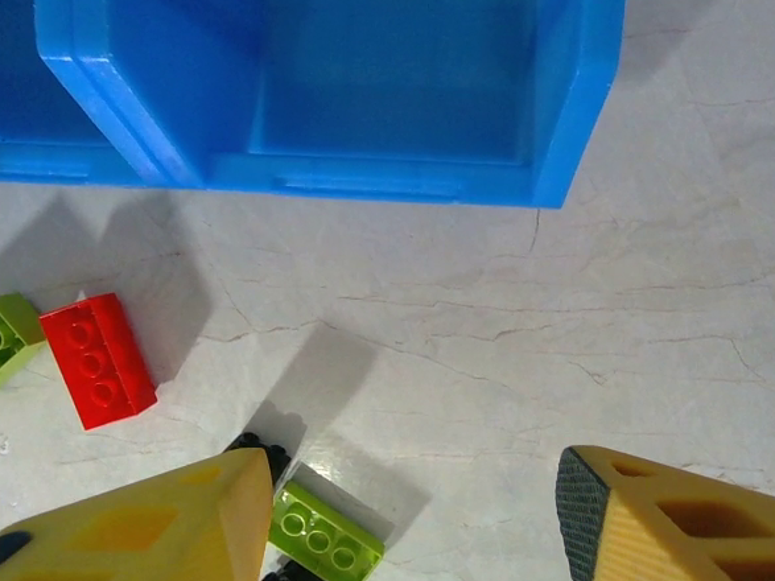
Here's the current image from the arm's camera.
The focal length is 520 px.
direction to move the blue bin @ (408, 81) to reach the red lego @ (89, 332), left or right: left
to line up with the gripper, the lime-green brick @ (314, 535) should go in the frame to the right.
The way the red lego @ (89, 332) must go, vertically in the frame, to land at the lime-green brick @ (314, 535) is down.
